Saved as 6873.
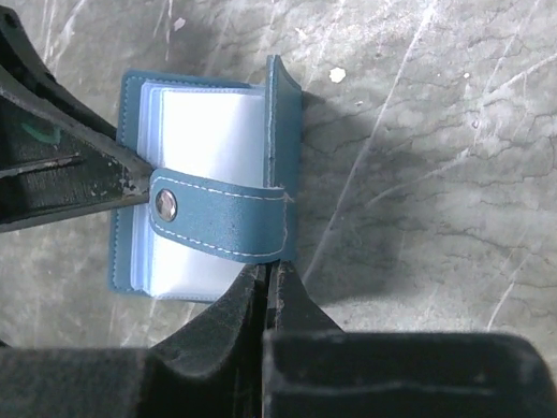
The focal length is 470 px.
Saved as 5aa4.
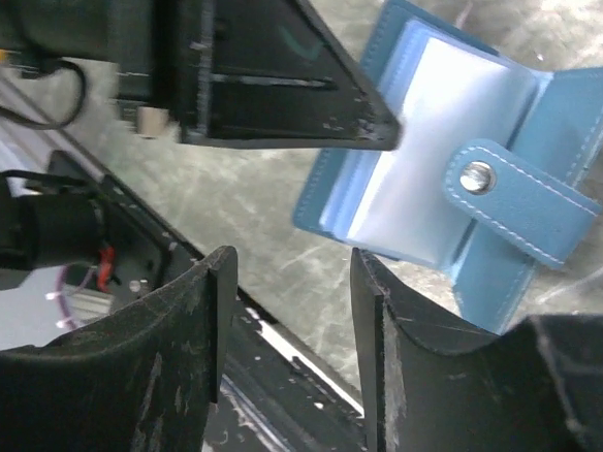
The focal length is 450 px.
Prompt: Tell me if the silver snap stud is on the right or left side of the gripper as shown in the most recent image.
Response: right

